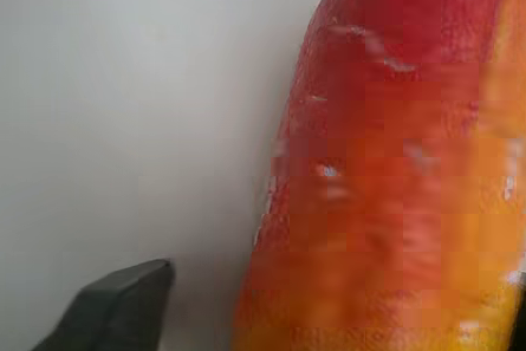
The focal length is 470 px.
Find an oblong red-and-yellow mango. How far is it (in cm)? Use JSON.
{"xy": [384, 258], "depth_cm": 6.1}
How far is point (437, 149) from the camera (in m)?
0.062
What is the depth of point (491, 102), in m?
0.063
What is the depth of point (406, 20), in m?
0.064
